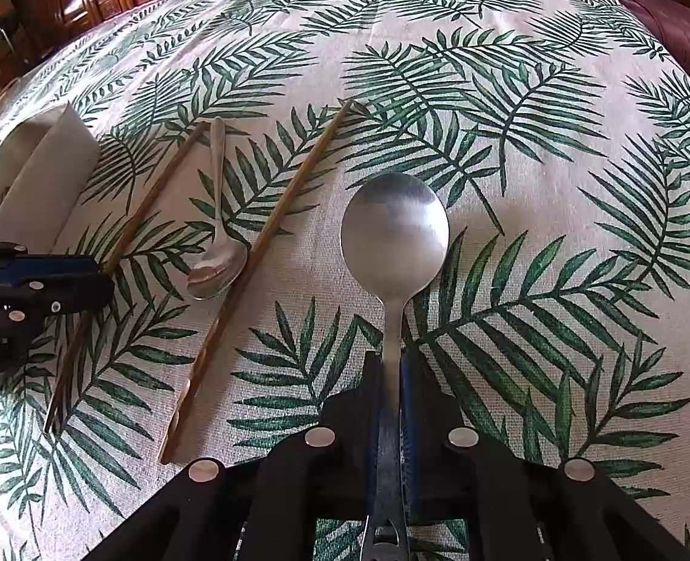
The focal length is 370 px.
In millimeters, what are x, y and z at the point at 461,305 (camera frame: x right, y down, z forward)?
(44, 10, 137)

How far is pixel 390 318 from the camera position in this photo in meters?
0.14

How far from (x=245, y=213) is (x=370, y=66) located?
5.37 inches

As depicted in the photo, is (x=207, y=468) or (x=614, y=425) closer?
(x=207, y=468)

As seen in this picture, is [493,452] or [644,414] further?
[644,414]

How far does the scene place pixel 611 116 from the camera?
17.4cm

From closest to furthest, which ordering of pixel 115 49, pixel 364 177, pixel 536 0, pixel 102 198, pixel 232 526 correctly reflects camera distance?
1. pixel 232 526
2. pixel 364 177
3. pixel 102 198
4. pixel 536 0
5. pixel 115 49

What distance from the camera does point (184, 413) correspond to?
135mm

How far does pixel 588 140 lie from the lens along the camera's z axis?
0.547ft

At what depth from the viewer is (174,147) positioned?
0.22 m

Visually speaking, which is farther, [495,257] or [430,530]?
[495,257]

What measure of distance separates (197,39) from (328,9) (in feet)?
0.47

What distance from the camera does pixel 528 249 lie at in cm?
14.2

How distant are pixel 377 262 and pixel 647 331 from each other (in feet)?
0.39

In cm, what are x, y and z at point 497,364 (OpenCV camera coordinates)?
(5.4, 3.0, 12.3)

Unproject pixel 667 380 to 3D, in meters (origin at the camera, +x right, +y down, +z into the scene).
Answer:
(0.127, 0.042, 0.103)

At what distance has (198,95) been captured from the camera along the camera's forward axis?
24.7 cm

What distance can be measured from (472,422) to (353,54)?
248mm

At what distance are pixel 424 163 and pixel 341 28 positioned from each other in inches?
7.29

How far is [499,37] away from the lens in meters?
0.23

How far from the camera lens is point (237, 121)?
0.22m

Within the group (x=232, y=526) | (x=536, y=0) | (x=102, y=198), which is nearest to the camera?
(x=232, y=526)

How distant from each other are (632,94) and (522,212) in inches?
6.47
